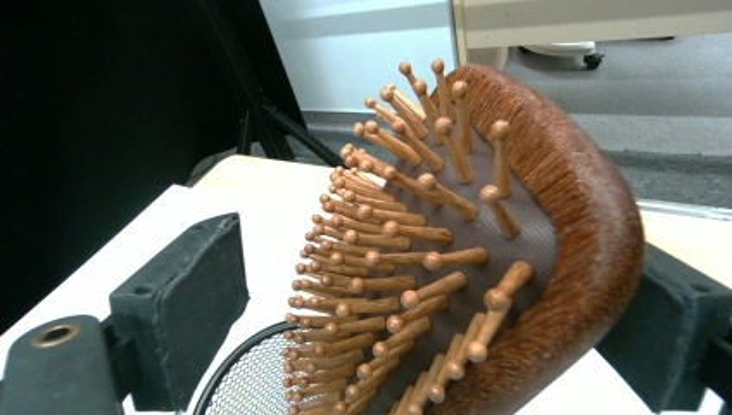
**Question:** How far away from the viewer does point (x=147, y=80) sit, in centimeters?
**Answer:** approx. 123.4 centimeters

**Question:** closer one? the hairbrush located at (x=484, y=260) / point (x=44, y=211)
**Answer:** the hairbrush located at (x=484, y=260)

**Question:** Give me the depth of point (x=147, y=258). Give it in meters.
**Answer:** approx. 0.414 meters

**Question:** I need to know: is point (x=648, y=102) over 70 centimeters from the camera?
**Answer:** yes

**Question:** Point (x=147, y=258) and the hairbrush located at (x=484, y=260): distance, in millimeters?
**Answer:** approx. 442 millimeters

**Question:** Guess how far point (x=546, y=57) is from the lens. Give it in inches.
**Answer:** approx. 65.3 inches

